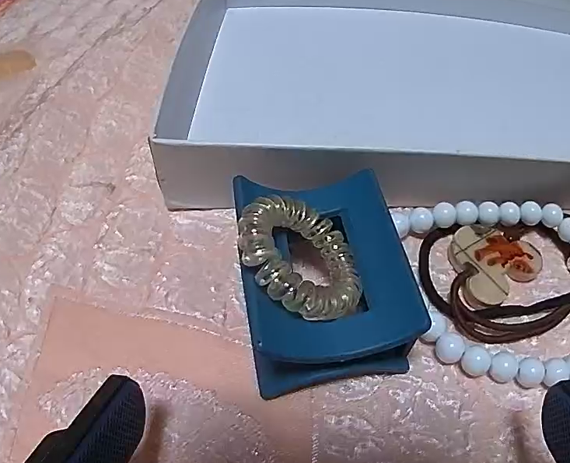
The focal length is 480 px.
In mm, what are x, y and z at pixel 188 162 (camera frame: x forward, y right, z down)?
(168, -35, -25)

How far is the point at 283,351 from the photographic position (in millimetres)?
119

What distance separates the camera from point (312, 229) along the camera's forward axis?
0.478ft

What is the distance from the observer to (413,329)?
123 millimetres

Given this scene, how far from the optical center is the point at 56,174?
19.9 cm

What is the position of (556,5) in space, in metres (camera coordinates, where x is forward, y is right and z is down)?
(0.305, 0.208, -0.183)

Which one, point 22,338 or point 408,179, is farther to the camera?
point 408,179

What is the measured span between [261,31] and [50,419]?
0.831 feet

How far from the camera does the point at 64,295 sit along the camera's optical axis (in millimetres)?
160

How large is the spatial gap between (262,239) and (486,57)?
228 millimetres

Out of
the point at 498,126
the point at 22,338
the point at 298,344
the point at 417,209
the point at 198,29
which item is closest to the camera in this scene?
the point at 298,344

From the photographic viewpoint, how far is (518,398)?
0.129 meters

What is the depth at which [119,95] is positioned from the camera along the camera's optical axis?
23.8 centimetres

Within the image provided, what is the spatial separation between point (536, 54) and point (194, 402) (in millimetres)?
302

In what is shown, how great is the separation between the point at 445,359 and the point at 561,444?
0.052 meters

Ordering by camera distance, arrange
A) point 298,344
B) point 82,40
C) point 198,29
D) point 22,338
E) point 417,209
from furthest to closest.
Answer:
point 82,40, point 198,29, point 417,209, point 22,338, point 298,344

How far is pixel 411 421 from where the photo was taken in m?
0.127

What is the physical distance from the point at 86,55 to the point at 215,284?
18.7 cm

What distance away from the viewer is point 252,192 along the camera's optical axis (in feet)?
0.496

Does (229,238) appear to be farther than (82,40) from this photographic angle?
No

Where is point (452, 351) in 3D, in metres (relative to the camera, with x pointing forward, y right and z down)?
(0.136, 0.051, 0.036)

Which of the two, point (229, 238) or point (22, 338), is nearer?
point (22, 338)

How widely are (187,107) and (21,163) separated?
3.35 inches
